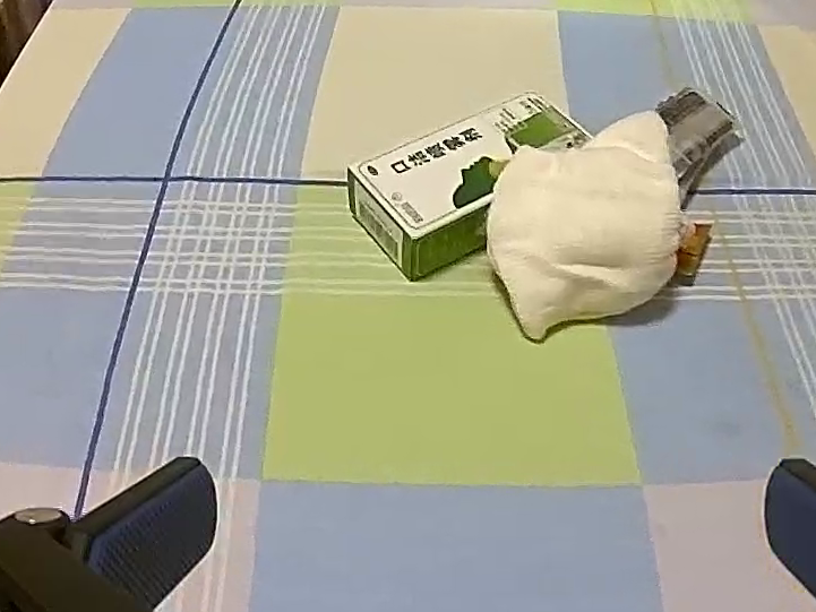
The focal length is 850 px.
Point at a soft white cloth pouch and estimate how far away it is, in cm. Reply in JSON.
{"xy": [586, 224], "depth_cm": 36.0}
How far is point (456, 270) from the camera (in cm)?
39.4
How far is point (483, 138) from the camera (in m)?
0.413
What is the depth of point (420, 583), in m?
0.286
